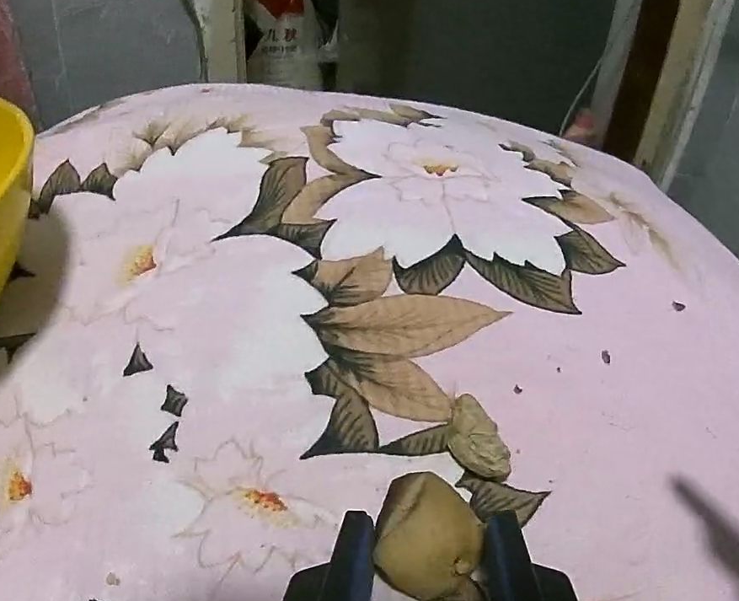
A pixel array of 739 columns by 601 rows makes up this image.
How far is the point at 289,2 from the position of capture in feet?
4.182

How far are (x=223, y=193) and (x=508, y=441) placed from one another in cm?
13.8

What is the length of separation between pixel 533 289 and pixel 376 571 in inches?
4.56

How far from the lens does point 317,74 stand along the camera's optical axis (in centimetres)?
146.2

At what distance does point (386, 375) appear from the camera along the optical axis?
0.156 metres

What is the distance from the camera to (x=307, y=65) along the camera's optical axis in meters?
1.424

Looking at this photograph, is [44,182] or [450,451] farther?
[44,182]

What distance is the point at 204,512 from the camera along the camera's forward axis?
0.386 ft

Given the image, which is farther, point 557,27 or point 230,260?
point 557,27

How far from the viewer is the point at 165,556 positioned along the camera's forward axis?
10.6cm

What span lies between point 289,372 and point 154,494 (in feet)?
0.177

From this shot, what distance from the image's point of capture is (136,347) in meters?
0.154

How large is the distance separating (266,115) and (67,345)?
13.4cm

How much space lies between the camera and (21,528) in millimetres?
102

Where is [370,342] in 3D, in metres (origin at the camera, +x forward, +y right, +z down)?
(0.162, 0.000, 0.013)

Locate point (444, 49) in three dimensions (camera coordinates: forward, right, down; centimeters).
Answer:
(96.3, 13.7, -51.9)

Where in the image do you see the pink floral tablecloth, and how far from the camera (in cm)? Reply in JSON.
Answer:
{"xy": [658, 502], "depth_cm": 12.5}

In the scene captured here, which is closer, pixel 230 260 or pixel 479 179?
pixel 230 260
